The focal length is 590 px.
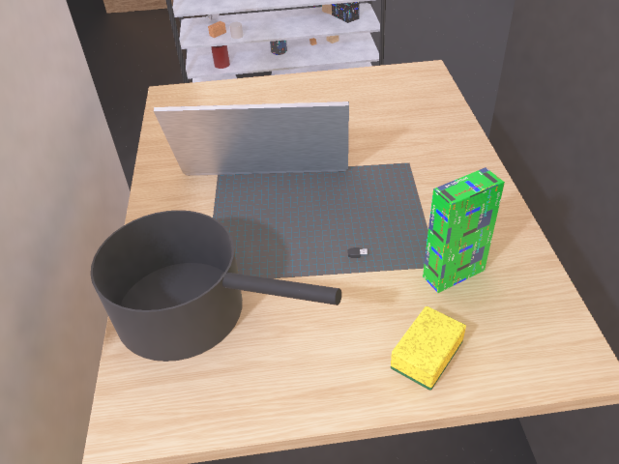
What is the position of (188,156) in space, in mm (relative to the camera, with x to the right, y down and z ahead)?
(-225, -141, 1098)

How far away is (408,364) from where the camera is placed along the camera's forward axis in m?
0.782

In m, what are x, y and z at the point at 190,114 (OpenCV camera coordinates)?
(-0.199, -0.196, 0.984)

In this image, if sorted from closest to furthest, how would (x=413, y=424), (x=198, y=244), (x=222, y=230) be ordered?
(x=413, y=424)
(x=222, y=230)
(x=198, y=244)

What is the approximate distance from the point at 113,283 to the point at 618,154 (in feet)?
2.914

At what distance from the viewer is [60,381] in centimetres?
102.5

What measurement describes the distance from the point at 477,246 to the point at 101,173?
0.919 m

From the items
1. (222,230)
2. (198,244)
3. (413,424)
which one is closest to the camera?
(413,424)

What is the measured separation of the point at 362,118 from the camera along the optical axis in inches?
50.55

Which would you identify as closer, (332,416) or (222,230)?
(332,416)

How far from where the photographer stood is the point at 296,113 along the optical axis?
0.981 metres

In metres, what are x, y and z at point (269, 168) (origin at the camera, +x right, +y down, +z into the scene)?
(-0.077, -0.123, 1.138)

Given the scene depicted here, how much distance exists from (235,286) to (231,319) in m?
0.091

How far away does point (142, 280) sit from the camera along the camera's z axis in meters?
0.957

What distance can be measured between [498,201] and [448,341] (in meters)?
0.215

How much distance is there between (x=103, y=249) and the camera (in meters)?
0.864

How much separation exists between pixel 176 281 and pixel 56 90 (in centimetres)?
50.3

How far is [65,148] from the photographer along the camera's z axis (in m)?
1.178

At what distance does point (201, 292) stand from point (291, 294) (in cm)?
22.8

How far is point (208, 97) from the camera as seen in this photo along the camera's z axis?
1.380m

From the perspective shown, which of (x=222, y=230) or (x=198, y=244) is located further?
(x=198, y=244)

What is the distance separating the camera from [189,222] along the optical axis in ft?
3.019
